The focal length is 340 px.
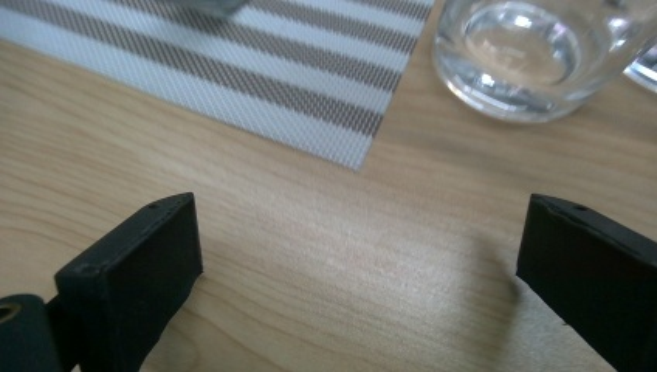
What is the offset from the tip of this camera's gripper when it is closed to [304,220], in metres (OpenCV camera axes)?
(-0.016, 0.005, -0.006)

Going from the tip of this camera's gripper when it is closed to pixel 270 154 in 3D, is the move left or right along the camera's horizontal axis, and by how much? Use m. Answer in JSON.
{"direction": "left", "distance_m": 0.029}

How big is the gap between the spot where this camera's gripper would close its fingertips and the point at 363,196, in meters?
0.004

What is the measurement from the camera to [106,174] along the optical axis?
114 millimetres

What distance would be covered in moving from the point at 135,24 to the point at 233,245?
0.113 meters

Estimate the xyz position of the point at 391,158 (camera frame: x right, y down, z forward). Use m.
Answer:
(0.022, -0.009, 0.118)

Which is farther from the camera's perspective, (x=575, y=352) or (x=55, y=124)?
(x=55, y=124)

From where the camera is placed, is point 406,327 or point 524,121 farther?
point 524,121

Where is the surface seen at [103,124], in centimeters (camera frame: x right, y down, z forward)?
(-8.2, -2.2, 12.3)

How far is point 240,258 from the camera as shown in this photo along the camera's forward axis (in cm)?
10.1

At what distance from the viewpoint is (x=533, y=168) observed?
0.382ft

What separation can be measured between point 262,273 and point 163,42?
108 millimetres

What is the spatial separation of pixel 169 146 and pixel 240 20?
6.8 cm

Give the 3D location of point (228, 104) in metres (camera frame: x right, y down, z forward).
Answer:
(-0.038, -0.030, 0.127)

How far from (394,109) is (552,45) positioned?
0.233 feet

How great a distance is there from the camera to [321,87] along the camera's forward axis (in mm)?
132

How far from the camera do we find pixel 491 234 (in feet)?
0.345

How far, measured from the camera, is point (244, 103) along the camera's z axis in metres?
0.128

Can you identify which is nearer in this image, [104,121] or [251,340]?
[251,340]

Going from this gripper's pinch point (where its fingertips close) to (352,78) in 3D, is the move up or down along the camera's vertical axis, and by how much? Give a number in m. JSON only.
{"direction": "up", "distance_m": 0.049}

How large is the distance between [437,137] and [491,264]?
0.047 metres

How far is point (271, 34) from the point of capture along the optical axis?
144mm

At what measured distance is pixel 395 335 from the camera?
3.62 inches

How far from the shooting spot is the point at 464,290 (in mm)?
97

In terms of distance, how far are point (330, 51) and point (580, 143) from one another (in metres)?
0.101
